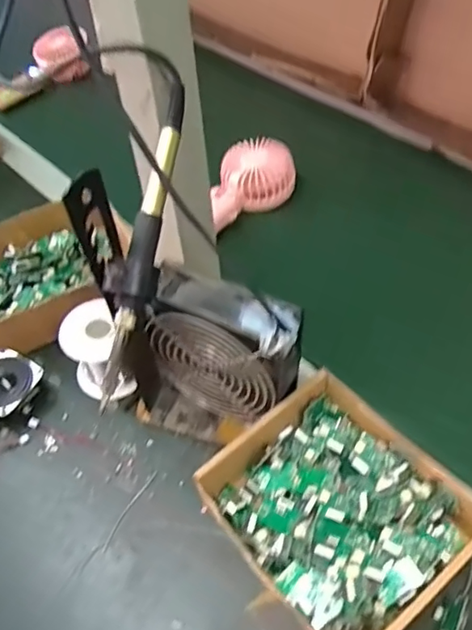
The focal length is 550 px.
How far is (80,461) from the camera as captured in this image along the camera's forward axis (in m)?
0.46

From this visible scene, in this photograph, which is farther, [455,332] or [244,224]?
[455,332]

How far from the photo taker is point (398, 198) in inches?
28.58

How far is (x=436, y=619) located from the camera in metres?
0.36

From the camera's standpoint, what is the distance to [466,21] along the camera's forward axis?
70.0cm

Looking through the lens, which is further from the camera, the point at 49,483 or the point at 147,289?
the point at 49,483

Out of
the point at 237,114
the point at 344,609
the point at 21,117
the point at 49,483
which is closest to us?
the point at 344,609

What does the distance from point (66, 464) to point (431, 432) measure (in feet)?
1.65

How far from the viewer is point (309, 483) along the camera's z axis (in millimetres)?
411

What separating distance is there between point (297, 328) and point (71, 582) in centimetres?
24.9

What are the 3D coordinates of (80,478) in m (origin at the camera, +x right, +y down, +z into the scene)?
(-0.128, 0.134, 0.449)

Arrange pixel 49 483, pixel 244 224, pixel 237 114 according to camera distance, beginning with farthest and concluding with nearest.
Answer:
1. pixel 237 114
2. pixel 244 224
3. pixel 49 483

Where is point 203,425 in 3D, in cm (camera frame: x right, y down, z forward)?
(-2.8, 9.4, 46.4)

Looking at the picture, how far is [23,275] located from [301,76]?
50.8 centimetres

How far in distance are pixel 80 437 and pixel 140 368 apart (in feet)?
0.26

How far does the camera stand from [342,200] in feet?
2.32

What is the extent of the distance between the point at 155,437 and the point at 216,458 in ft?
0.30

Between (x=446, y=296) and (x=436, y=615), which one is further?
(x=446, y=296)

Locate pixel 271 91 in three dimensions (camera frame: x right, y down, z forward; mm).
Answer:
(48, -300, 765)

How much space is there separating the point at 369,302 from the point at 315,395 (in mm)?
333

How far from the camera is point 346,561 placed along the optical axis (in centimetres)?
36.5

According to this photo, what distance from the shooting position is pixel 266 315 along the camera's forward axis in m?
0.37

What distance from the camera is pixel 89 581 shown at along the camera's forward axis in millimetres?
397
